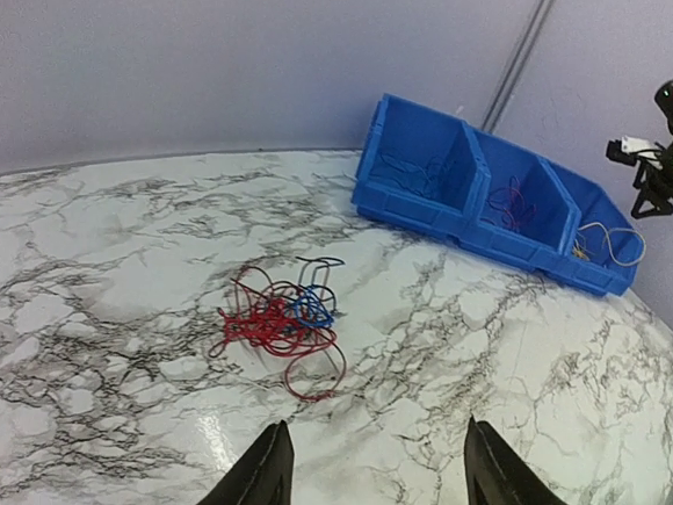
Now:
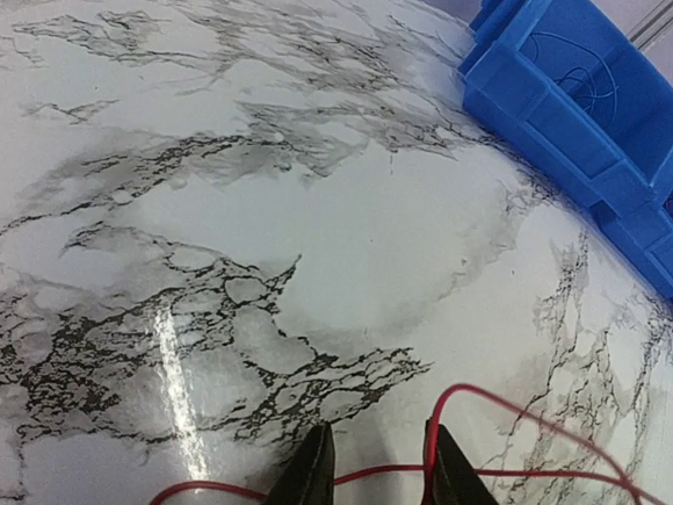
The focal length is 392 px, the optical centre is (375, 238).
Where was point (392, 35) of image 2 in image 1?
[315, 187]
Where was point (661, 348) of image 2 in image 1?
[522, 299]
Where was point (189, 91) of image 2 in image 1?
[240, 244]
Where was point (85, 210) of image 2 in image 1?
[223, 287]
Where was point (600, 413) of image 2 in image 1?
[452, 329]
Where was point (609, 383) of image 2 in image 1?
[460, 317]
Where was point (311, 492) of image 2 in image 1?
on the gripper
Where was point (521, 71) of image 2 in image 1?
[372, 190]
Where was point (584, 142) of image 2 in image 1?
[417, 209]
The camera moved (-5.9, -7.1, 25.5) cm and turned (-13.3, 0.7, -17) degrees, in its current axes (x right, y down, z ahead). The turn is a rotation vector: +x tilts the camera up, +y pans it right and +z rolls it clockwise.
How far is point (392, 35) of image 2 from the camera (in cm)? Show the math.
Match in image 1: (315, 187)
Lens distortion: too large to triangulate
Estimated depth ≈ 25.6 cm
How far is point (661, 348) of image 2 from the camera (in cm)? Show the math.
Match in image 1: (522, 299)
Lens distortion: too large to triangulate
Estimated depth ≈ 25.3 cm
